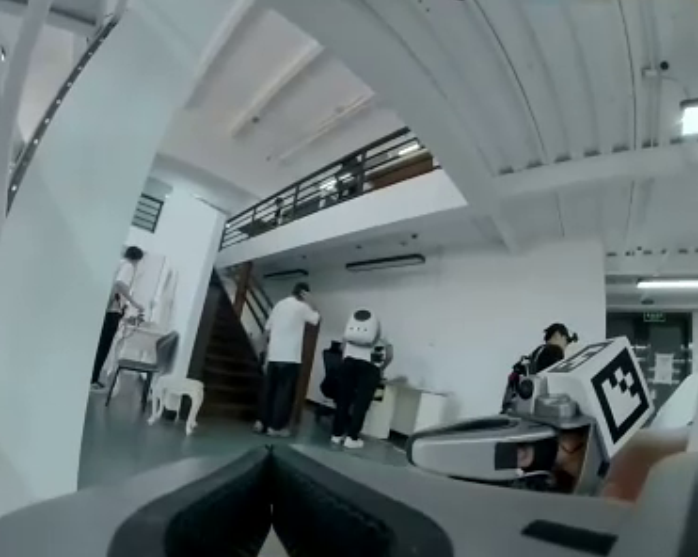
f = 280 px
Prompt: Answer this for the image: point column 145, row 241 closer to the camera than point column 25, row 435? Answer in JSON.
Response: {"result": false}

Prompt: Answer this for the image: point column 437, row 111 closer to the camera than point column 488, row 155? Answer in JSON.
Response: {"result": true}

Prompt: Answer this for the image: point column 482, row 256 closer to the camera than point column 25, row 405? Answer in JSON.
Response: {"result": false}

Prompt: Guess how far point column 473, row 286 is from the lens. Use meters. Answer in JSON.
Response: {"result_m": 3.71}

